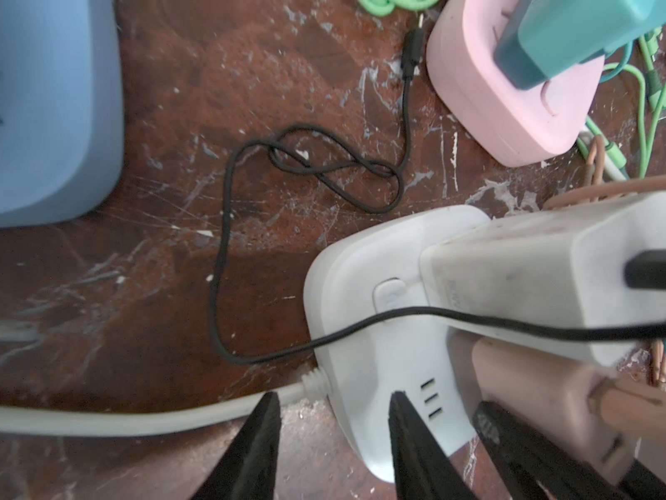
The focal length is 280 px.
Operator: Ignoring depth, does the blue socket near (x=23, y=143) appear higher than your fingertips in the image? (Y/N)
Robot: Y
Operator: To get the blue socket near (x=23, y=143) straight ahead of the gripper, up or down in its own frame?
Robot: up
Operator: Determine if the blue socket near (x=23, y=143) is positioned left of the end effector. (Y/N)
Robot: Y
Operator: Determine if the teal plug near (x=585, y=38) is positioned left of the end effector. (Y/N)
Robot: N
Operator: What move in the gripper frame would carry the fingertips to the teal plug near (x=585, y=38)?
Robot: 3.9 inches right, then 4.2 inches up, then 2.7 inches forward
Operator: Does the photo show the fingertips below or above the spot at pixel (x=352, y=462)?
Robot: above
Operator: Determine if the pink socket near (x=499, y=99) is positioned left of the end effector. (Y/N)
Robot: N
